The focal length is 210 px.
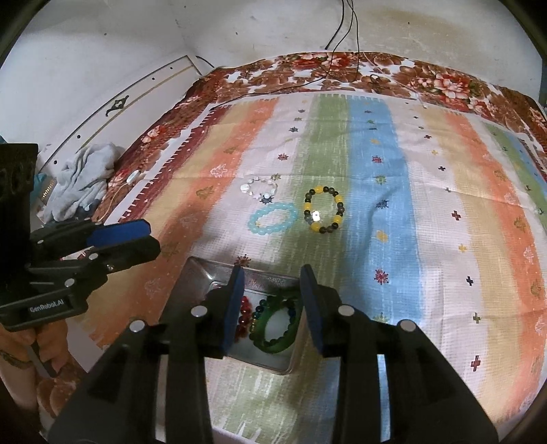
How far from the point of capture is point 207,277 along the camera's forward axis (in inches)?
10.18

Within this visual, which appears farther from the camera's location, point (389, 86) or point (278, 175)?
point (389, 86)

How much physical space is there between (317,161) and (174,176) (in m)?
0.34

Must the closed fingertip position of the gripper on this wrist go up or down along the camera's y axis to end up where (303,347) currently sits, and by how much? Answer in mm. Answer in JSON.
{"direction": "down", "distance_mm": 104}

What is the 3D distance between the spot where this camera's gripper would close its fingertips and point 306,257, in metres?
0.15

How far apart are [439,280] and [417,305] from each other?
49 mm

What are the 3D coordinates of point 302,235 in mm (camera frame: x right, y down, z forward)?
(41, 21, 300)

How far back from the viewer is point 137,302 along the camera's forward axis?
26.9 centimetres

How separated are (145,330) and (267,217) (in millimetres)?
277

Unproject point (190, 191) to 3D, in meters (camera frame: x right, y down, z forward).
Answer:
(-0.175, -0.063, 0.417)

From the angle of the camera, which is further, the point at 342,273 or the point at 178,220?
the point at 178,220

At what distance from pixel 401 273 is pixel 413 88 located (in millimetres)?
763

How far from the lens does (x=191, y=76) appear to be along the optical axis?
0.95 metres

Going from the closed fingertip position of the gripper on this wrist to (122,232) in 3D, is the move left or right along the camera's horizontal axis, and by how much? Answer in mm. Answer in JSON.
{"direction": "left", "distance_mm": 125}

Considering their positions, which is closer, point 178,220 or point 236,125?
point 178,220

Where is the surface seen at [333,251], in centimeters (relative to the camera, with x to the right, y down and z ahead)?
(8.0, 4.1, 27.5)

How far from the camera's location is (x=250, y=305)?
0.25m

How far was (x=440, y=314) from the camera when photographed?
0.17 metres

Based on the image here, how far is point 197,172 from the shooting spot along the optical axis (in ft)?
1.49

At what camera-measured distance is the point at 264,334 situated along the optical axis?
222 mm

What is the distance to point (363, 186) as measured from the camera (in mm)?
329

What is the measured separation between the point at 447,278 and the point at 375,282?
108 mm

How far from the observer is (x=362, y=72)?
2.134 ft

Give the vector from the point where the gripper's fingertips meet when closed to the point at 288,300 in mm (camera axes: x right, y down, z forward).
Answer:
(16, 57, 107)

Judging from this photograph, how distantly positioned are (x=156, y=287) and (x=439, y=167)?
558 mm

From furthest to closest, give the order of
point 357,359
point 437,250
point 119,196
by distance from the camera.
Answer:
point 119,196 > point 437,250 > point 357,359

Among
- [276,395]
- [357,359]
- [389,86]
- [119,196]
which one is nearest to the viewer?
[357,359]
